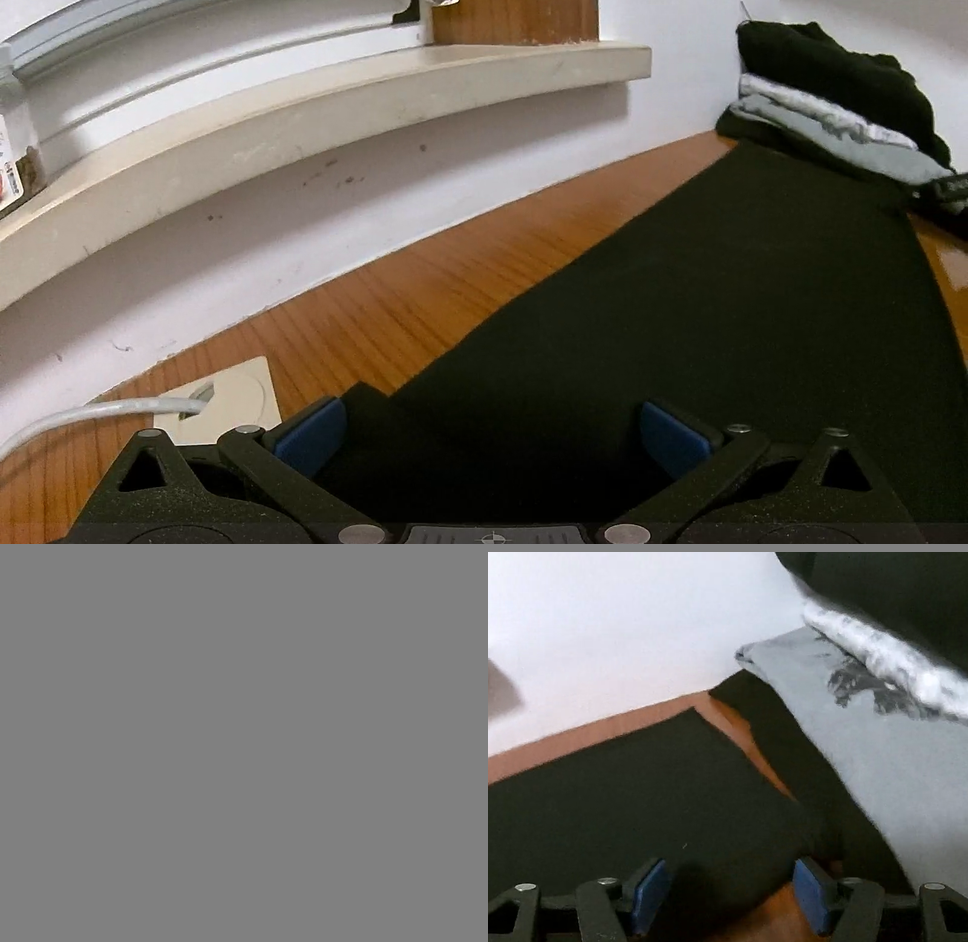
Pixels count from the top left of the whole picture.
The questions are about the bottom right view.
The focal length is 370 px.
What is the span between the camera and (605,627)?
330 mm

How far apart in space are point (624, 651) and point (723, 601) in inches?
4.18

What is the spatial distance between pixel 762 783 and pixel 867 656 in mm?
118

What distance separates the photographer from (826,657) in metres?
0.285

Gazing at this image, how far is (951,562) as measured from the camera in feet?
0.512

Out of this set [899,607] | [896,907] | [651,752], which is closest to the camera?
[896,907]

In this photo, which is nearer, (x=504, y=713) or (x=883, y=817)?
(x=883, y=817)

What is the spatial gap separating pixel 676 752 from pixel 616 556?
0.636 ft

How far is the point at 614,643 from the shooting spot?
0.339m

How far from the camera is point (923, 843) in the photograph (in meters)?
0.130

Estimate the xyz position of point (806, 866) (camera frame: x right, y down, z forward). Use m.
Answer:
(0.026, 0.038, 0.115)

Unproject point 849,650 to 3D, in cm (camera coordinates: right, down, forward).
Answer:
(9.4, -7.6, 27.6)

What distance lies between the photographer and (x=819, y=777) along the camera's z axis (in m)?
0.204

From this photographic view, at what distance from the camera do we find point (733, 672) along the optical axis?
37.9 centimetres

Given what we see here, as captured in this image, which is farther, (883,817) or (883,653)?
(883,653)

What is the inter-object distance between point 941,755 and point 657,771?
0.584ft

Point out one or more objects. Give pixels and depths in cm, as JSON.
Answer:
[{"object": "white wall", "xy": [596, 565], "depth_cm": 30.2}]

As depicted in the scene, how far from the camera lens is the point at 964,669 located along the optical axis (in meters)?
0.166
